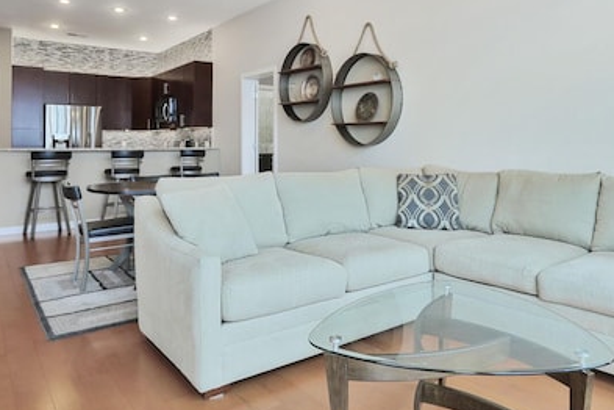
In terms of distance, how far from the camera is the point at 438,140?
4.07 m

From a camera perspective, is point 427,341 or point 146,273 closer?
point 427,341

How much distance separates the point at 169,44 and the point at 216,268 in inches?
299

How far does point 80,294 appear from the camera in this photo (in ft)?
12.3

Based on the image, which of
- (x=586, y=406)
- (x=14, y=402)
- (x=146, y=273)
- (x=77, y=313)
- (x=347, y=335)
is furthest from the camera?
(x=77, y=313)

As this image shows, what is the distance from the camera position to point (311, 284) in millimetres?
2480

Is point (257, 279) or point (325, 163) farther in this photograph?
point (325, 163)

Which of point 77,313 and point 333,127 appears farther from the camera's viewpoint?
point 333,127

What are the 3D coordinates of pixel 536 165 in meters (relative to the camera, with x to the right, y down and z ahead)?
(1.64, -0.29, 3.37)

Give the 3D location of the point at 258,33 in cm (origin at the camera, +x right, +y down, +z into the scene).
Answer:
(-61, -222, 623)

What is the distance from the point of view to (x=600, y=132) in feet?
9.81

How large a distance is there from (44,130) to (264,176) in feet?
21.9

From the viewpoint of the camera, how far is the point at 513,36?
342 centimetres

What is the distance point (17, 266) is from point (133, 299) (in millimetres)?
1668

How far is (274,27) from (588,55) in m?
3.89

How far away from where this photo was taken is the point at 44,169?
600 cm

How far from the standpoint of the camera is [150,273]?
2688 mm

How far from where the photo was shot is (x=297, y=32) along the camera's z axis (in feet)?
18.3

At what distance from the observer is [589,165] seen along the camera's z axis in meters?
3.07

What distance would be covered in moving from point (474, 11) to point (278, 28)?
2824 millimetres

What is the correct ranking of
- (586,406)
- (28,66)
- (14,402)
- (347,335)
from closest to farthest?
(586,406) < (347,335) < (14,402) < (28,66)

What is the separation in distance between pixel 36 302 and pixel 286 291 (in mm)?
2151

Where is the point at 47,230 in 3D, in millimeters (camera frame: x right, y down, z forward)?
(-3203, 295, 6433)
